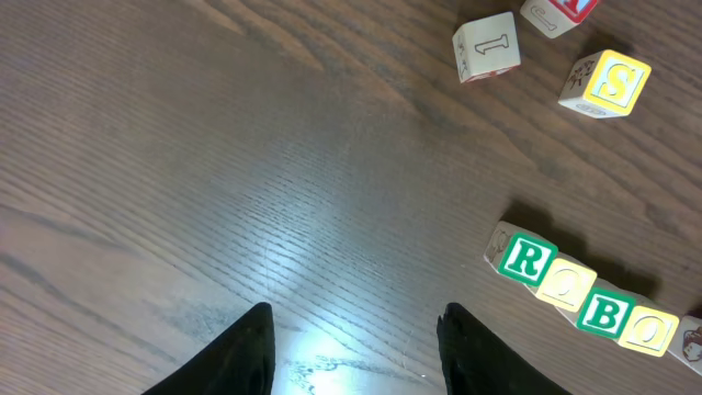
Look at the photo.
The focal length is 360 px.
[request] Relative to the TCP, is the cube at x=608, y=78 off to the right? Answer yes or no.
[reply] Yes
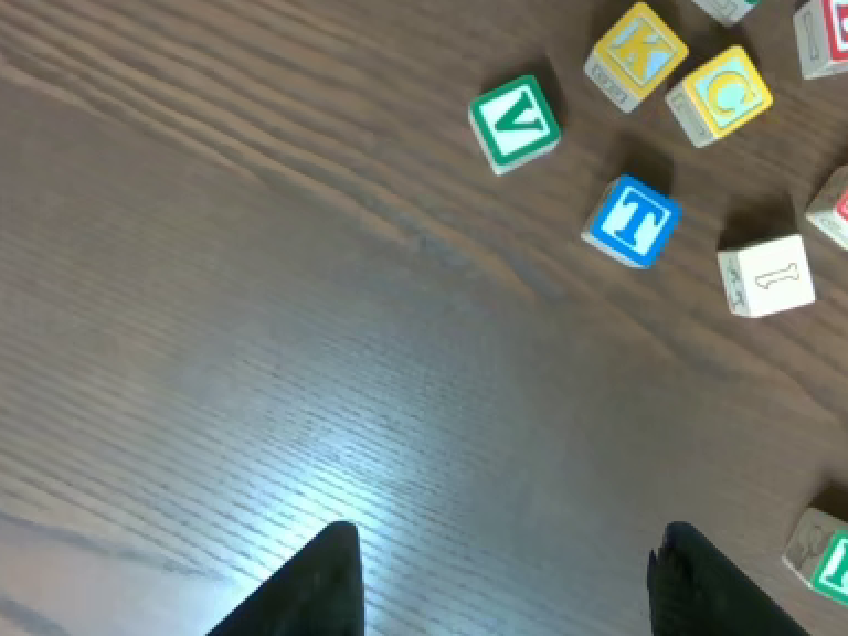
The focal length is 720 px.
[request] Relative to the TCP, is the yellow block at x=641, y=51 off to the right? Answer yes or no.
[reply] Yes
